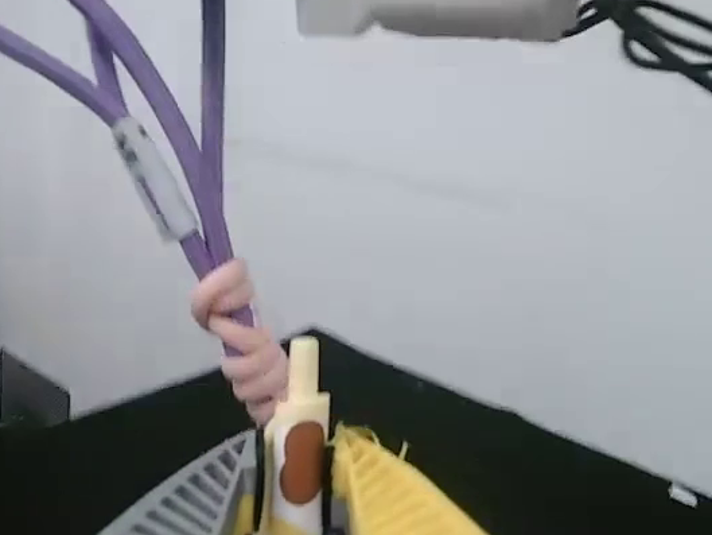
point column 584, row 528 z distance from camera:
45.7 cm.
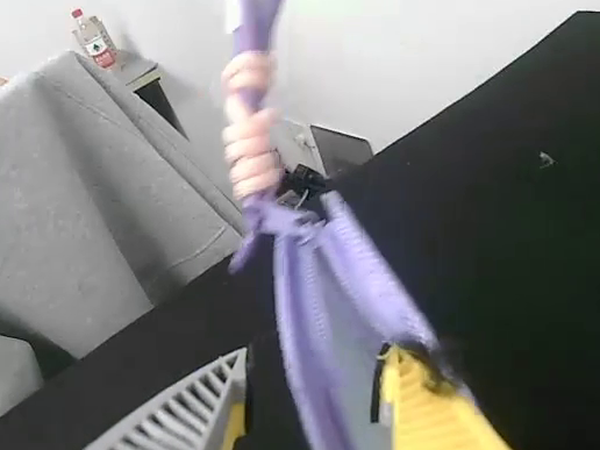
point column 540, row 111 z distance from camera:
50.0 cm.
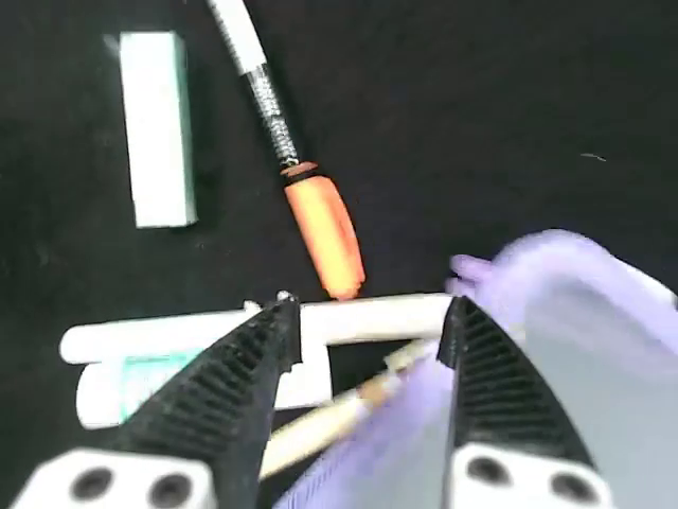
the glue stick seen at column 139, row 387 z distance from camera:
16.7 cm.
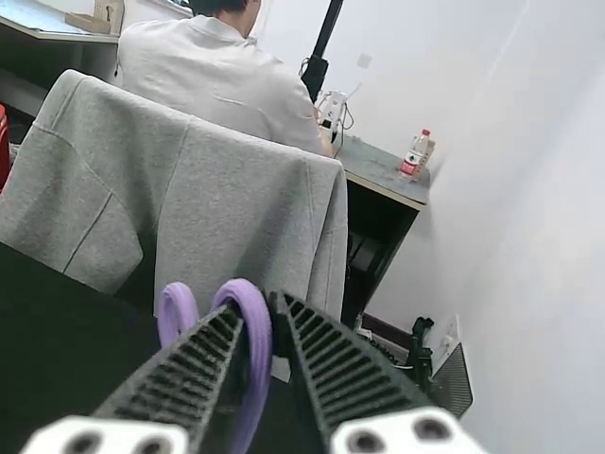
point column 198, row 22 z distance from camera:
88.2 cm.
